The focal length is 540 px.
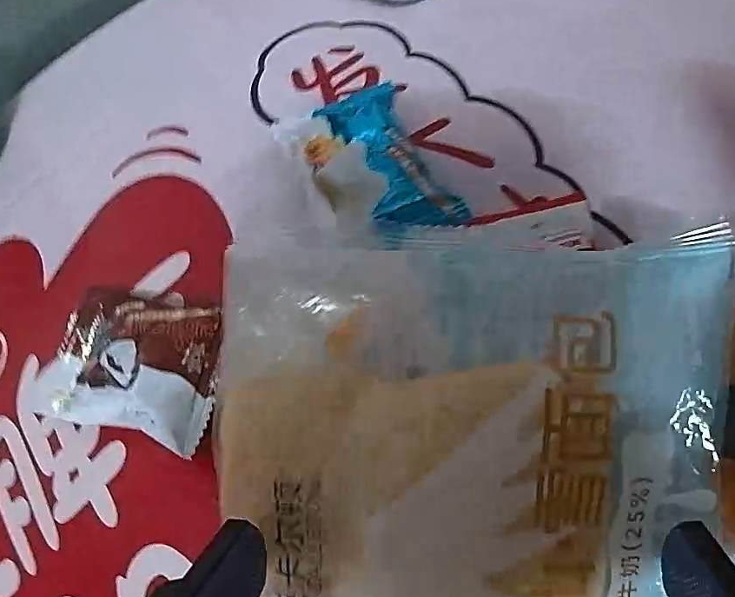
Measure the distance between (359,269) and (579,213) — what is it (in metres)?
0.09

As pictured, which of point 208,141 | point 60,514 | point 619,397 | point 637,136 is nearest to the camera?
point 619,397

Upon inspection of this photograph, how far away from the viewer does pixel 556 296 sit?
11.0cm

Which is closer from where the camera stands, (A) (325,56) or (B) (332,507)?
(B) (332,507)

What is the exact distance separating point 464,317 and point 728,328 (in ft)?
0.20

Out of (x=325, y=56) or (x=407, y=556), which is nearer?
(x=407, y=556)

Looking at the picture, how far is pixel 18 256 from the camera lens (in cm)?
21.9

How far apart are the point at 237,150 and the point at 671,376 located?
184 millimetres

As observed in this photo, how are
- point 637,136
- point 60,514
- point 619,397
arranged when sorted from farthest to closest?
point 637,136
point 60,514
point 619,397

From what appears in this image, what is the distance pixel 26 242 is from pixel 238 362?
170mm

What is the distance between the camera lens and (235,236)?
19.7 cm

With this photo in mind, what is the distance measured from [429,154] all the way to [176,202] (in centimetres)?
10.3

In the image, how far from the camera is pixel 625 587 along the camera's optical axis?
0.09m

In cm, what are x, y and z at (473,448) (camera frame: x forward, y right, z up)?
(10.4, 2.1, -3.1)

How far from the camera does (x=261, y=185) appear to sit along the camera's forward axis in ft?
0.67

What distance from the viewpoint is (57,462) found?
171 millimetres

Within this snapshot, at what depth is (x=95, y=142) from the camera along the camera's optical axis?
0.24 metres

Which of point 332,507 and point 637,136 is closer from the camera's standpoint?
point 332,507

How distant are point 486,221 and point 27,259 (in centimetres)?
20.5

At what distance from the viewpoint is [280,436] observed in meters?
0.12

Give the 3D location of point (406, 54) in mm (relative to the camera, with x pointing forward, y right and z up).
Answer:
(227, 14, 112)

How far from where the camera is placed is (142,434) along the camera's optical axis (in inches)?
6.70

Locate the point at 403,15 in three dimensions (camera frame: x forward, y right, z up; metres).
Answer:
(0.242, 0.012, 0.143)
